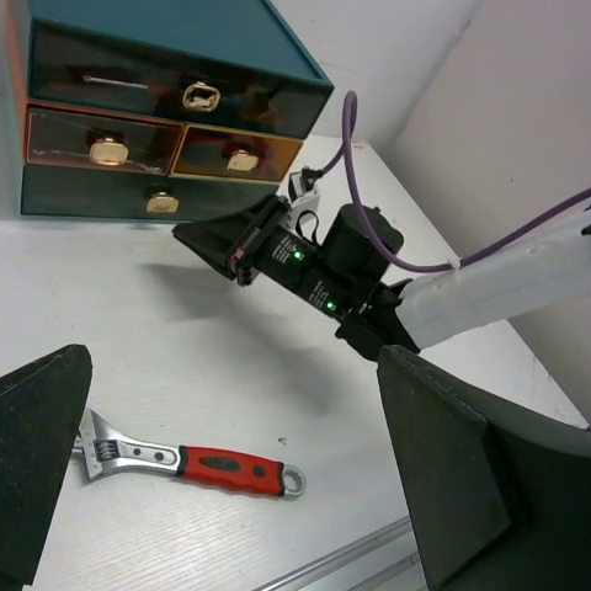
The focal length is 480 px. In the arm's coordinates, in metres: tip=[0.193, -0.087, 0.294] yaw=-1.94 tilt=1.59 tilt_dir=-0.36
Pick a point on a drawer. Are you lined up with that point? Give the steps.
Drawer: pixel (64, 138)
Going straight down, the gripper lands at: (88, 567)
Offset right in the image ≈ -0.117 m
Offset up in the image ≈ 0.360 m
Image right, in the arm's axes = (cos(yaw), sin(yaw)) = (cos(-1.94), sin(-1.94)) = (-0.361, -0.933)
Image up, in the arm's axes = (-sin(yaw), cos(yaw)) = (0.933, -0.361)
Move = offset right × image right + offset up × image up = -0.117 × (-0.361, -0.933) + 0.360 × (0.933, -0.361) = (0.378, -0.021) m
Target = tip + move = (0.193, -0.087) + (0.378, -0.021) = (0.571, -0.108) m
Length of the move = √(0.378² + (-0.021)²) = 0.379 m
Lined up (within 0.02 m)? 0.379 ≥ 0.02, so no
